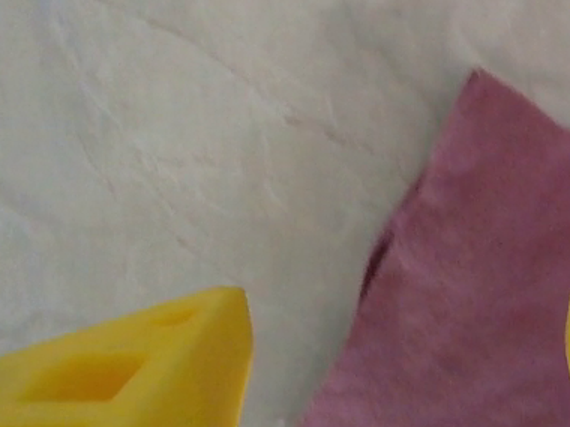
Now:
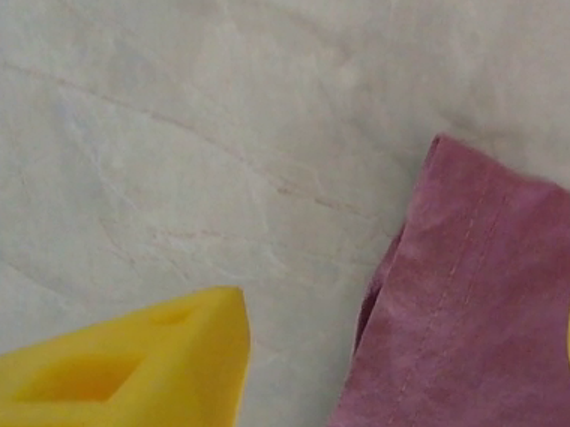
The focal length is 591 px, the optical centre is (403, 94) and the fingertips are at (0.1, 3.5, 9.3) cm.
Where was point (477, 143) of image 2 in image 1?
[514, 83]
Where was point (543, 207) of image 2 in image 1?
out of view
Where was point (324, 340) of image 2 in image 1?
[324, 292]
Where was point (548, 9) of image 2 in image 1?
out of view
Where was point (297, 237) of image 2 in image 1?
[302, 174]
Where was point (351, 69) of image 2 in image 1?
out of view
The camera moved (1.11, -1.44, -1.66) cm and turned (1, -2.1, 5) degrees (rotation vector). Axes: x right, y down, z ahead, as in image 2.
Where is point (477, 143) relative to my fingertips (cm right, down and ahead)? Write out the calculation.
In image 1: (514, 83)
Lens distortion: small
Corrected for the turn = (514, 83) rotated by (-1, 2.1, -5) degrees = (536, 83)
Disparity in y = 83 - 143 = -60 px
Pixels from centre = 83 - 94 = -11 px
Depth = (focal length * move down - pixels from centre * move ahead) / disparity = (591 * (-1.44) - (-11) * (-1.66)) / (-60) = (-851.04 - 18.26) / (-60) = -869.3 / (-60) = 14.5 cm
Right of the camera = (x - centre x) * depth / focal length = (477 - 403) * 14.5 / 591 = 1.8 cm
Down from the camera = (y - centre y) * depth / focal length = (143 - 94) * 14.5 / 591 = 1.2 cm
Offset = (right, down, depth) - fingertips = (1.8, 1.2, 14.5) - (0.1, 3.5, 9.3) = (1.7, -2.3, 5.2) cm
Is that point where the fingertips would close? no
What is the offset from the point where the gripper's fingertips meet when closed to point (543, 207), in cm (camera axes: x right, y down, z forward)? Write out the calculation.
In image 1: out of view, so can't triangulate
Depth by eye ≈ 14.8 cm
Right of the camera = (x - centre x) * depth / focal length = (543 - 403) * 14.8 / 591 = 3.5 cm
Down from the camera = (y - centre y) * depth / focal length = (207 - 94) * 14.8 / 591 = 2.8 cm
Offset = (right, down, depth) - fingertips = (3.5, 2.8, 14.8) - (0.1, 3.5, 9.3) = (3.4, -0.7, 5.5) cm
Is that point where the fingertips would close? no
